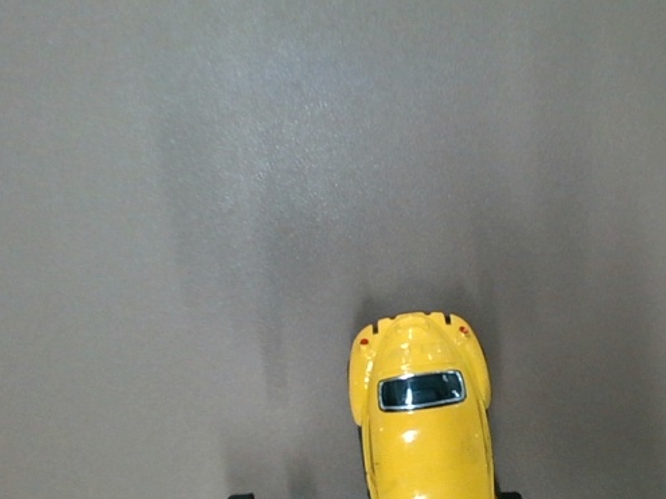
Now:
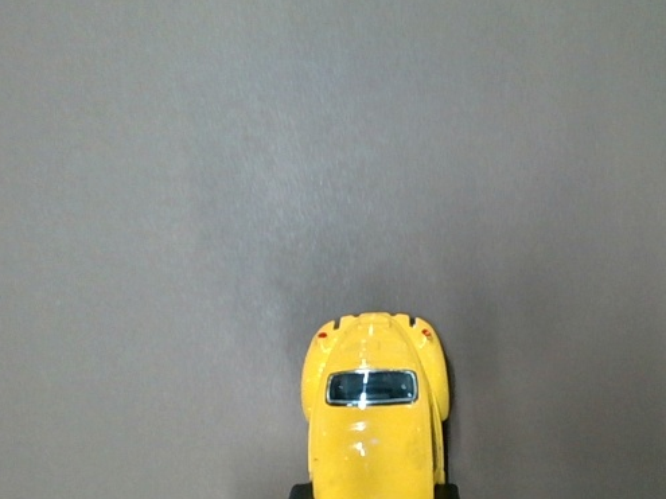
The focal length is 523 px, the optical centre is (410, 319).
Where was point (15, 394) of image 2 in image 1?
[17, 140]
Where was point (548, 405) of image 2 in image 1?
[565, 132]
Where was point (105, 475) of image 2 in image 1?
[119, 222]
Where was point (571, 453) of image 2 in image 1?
[589, 182]
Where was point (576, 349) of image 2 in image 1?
[592, 72]
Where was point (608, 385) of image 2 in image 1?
[625, 109]
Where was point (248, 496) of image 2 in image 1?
[266, 238]
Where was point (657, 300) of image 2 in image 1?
out of view
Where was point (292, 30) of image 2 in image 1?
out of view
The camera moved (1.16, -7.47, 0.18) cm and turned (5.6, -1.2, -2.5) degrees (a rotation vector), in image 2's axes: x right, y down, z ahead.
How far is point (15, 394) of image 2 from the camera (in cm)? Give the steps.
Match in image 1: (17, 140)
Lens distortion: small
With the camera's turn undone = (17, 140) rotated by (-5.6, 1.2, 2.5) degrees = (52, 182)
Parallax in y = 182 - 394 = -212 px
Pixels from centre = 182 - 319 = -137 px
Depth = (focal length · move down - pixels from centre · move ahead) / parallax = (523 · (-7.47) - (-137) · 0.18) / (-212) = (-3906.81 - (-24.66)) / (-212) = -3882.15 / (-212) = 18.3 cm
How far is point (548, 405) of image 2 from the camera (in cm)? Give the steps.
Match in image 1: (565, 132)
Lens distortion: small
With the camera's turn undone = (565, 132) rotated by (-5.6, 1.2, 2.5) degrees = (579, 194)
Parallax in y = 194 - 405 = -211 px
Pixels from centre = 194 - 319 = -125 px
Depth = (focal length · move down - pixels from centre · move ahead) / parallax = (523 · (-7.47) - (-125) · 0.18) / (-211) = (-3906.81 - (-22.5)) / (-211) = -3884.31 / (-211) = 18.4 cm
